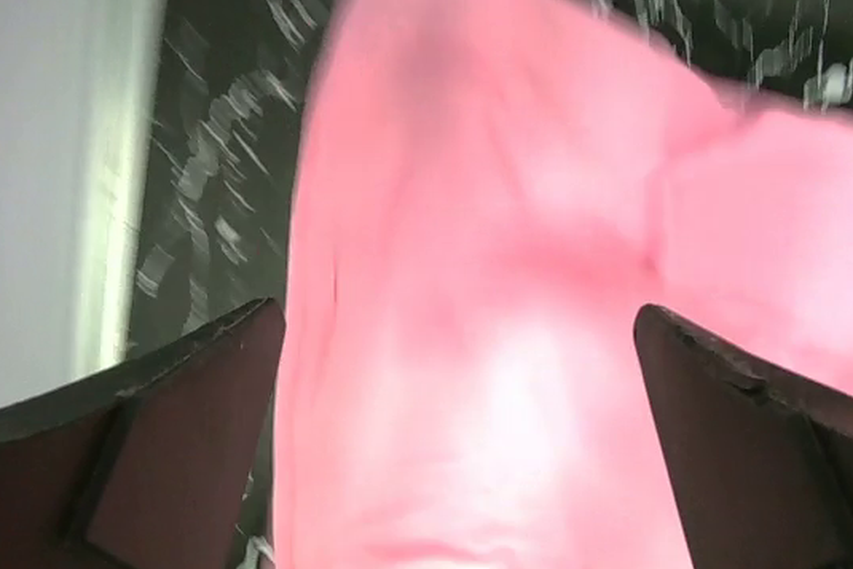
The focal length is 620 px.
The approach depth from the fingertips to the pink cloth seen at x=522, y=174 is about 0.15 meters.
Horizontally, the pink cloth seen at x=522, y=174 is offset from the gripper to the right.
